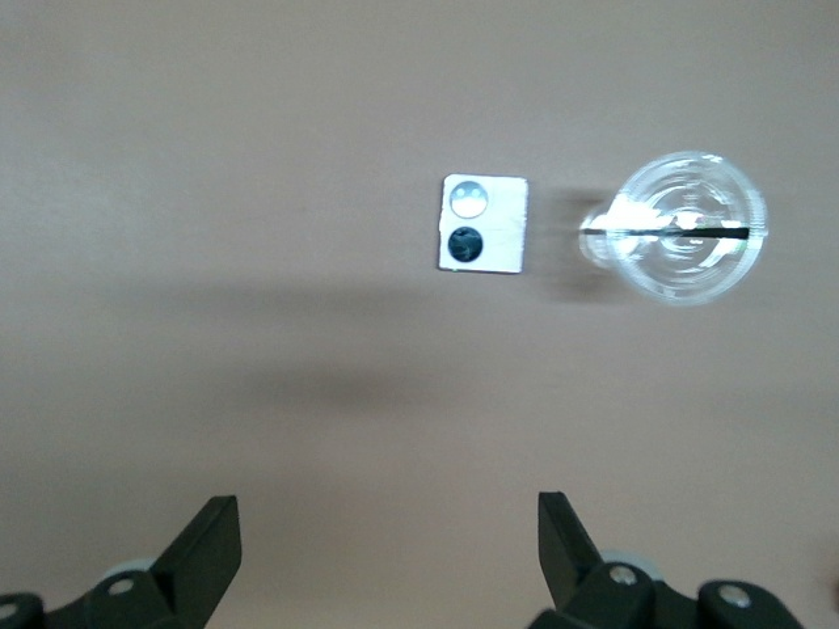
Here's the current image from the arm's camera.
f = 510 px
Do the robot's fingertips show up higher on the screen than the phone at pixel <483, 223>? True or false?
False.
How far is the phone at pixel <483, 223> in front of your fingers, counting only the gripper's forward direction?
Along where the gripper points, the separation between its tips and the phone at pixel <483, 223> is 31 centimeters.
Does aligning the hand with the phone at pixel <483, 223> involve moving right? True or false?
True.
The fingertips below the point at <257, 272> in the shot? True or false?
True.
